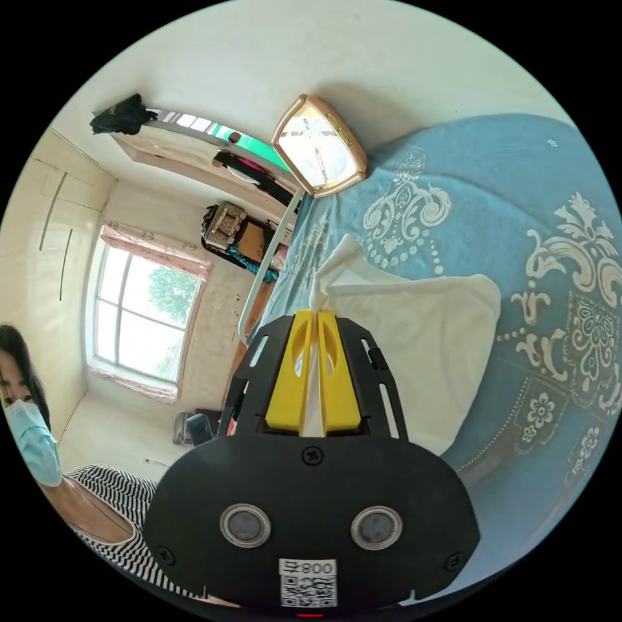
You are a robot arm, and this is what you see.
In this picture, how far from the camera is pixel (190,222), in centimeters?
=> 274 centimeters
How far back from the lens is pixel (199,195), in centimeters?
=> 221 centimeters
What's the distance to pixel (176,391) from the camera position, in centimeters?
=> 344 centimeters
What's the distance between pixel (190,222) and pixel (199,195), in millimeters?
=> 763 millimeters
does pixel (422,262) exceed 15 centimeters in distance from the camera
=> yes
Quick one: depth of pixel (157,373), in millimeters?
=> 3360 millimeters
